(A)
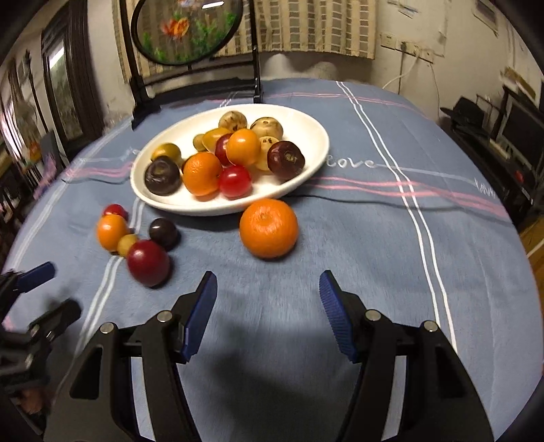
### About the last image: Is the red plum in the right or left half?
left

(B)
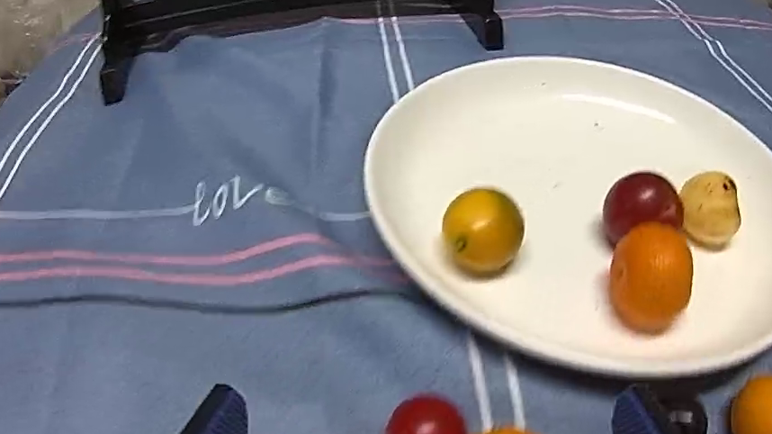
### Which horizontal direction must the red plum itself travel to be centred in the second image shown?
left

